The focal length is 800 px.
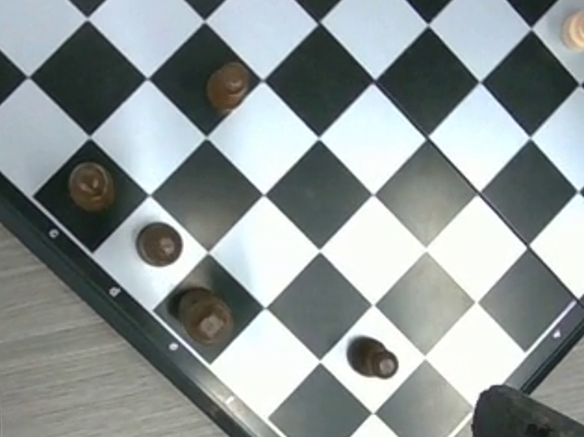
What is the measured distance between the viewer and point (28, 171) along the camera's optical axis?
0.300m

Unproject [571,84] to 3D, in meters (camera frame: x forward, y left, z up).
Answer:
(0.347, -0.116, 0.055)

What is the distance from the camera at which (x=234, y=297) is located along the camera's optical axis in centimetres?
31.4

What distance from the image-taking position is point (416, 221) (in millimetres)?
331

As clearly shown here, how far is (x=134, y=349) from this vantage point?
322 millimetres

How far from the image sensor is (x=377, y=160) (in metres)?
0.328

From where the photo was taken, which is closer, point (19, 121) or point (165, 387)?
point (19, 121)

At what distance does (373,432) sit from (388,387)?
0.063 ft

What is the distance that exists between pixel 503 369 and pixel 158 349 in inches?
5.69

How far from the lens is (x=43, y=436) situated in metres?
0.313

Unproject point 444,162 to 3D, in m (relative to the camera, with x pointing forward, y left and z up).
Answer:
(0.334, -0.061, 0.022)

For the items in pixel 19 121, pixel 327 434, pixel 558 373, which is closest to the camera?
pixel 19 121

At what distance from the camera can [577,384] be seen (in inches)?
14.27

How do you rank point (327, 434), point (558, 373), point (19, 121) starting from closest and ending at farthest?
point (19, 121), point (327, 434), point (558, 373)

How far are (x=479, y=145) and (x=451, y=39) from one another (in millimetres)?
44

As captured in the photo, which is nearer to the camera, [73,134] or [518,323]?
[73,134]

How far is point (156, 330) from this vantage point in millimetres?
308

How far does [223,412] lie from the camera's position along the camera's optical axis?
31.3 centimetres

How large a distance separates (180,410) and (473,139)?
0.164 metres

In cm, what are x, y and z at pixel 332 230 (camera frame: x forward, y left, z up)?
(32.4, -1.6, -0.5)

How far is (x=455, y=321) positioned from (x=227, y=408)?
0.101 meters

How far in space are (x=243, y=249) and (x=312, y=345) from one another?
48 millimetres

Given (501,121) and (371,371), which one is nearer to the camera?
(371,371)
